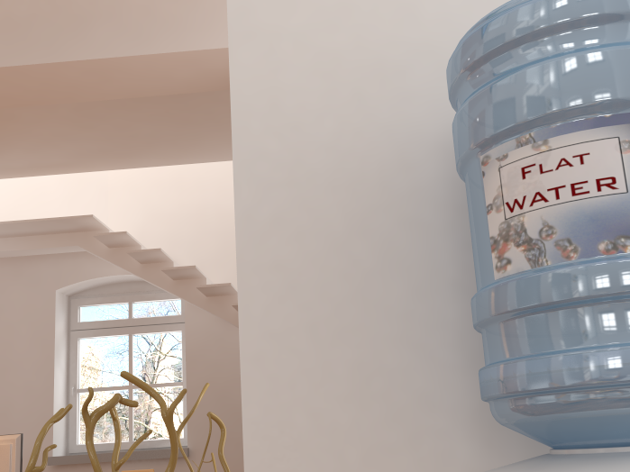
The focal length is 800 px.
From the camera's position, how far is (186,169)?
8.27 meters

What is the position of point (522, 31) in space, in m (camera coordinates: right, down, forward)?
(0.26, -0.25, 1.00)

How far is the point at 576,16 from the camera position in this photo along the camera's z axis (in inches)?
38.0

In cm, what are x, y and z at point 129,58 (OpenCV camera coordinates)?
(-98, -94, 425)

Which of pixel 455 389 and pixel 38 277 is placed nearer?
pixel 455 389

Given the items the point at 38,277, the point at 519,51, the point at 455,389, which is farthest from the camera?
the point at 38,277

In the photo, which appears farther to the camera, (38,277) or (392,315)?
(38,277)

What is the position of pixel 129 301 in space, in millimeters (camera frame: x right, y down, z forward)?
(-1925, 678, 8308)

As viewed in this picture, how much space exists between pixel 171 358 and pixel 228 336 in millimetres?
2359

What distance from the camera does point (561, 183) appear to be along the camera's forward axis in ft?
3.09

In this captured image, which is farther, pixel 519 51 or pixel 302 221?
pixel 302 221

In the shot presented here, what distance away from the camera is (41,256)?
815 centimetres

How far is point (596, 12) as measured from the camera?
0.96 metres

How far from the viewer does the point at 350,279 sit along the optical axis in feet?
4.42

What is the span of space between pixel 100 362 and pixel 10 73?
6221 millimetres

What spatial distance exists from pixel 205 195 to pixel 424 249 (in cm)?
697

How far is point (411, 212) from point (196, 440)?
664 cm

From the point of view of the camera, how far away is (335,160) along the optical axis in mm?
1401

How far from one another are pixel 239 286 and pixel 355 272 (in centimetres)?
20

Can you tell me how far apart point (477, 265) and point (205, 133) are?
545cm

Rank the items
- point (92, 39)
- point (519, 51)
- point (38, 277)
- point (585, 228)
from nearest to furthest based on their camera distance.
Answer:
point (585, 228), point (519, 51), point (92, 39), point (38, 277)

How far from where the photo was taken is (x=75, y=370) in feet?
26.8

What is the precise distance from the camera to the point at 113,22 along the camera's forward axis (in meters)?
4.28
